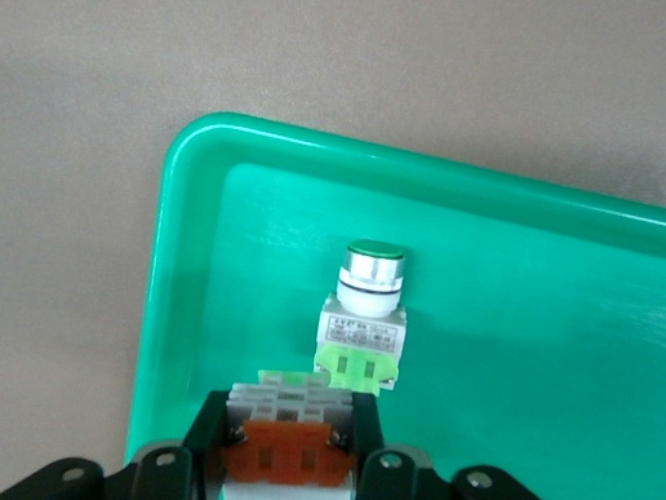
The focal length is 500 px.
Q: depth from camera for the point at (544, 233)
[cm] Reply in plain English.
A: 22.4cm.
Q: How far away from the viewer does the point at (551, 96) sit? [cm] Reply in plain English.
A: The depth is 21.3cm.
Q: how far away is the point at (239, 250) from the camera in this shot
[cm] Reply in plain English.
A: About 24.4cm from the camera.
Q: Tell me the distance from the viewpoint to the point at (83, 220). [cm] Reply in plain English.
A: I'd say 25.1cm.
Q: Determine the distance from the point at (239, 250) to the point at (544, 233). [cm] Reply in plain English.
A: Looks like 14.1cm.
